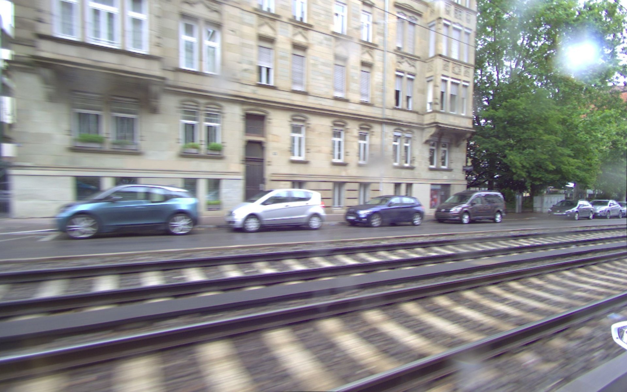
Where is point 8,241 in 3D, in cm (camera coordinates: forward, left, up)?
(804, 770, -105)

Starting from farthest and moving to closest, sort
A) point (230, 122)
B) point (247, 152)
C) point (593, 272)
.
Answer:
point (247, 152)
point (230, 122)
point (593, 272)

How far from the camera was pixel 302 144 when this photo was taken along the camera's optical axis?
18.0 metres

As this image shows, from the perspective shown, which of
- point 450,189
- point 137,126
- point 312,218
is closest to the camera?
point 312,218

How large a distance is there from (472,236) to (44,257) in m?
10.8

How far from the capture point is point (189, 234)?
10346mm

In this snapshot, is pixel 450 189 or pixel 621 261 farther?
pixel 450 189

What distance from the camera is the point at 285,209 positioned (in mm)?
12081

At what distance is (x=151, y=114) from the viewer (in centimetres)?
1380

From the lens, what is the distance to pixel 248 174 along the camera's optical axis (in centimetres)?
1653

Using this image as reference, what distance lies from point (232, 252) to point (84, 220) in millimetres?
5327

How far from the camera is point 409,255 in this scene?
25.5 feet

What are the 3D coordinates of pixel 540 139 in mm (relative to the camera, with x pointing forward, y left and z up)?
(21565, -15052, 3769)

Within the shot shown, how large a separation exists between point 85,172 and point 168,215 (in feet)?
16.8

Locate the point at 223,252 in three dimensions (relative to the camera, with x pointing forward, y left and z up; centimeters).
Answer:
(692, 198, -111)

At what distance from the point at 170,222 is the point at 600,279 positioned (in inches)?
428

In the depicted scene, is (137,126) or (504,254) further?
(137,126)

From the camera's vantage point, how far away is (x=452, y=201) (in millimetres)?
17623

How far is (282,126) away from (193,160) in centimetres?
485

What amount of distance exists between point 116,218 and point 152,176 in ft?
15.8

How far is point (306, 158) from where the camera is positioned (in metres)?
17.8

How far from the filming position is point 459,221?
691 inches
